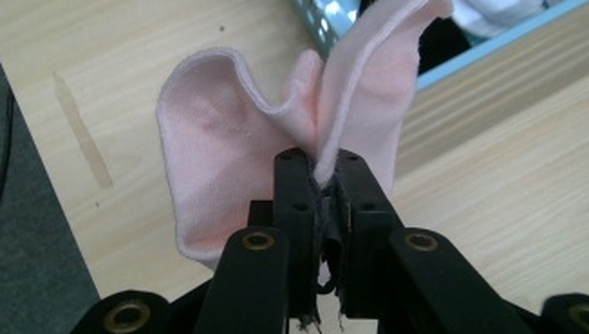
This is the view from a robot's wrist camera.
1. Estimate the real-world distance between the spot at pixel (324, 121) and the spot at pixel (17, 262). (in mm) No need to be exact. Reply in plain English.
Looks like 988 mm.
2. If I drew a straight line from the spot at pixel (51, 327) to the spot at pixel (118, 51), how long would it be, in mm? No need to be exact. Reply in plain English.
Straight line: 812 mm.
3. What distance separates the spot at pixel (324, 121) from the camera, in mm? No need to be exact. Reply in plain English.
That's 100 mm.
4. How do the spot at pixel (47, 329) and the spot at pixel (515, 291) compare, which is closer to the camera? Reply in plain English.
The spot at pixel (515, 291) is nearer the lens.
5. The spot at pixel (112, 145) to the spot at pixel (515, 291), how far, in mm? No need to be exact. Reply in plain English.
284 mm
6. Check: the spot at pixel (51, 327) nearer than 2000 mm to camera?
Yes.
